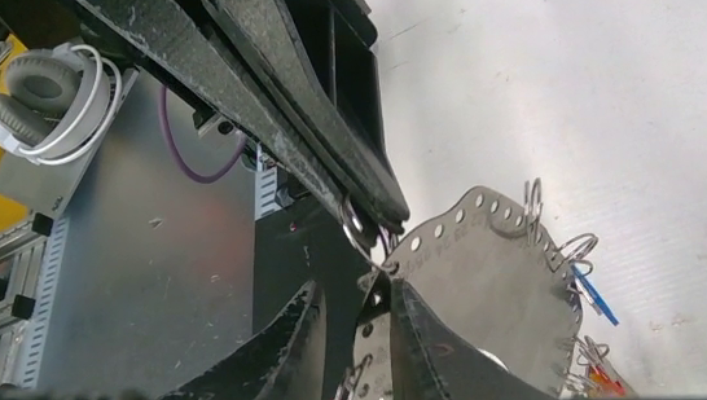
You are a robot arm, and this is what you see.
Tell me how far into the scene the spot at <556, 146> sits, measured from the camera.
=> 0.418 meters.
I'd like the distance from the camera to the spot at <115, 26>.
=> 0.153 meters.
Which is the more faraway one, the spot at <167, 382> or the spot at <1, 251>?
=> The spot at <1, 251>.
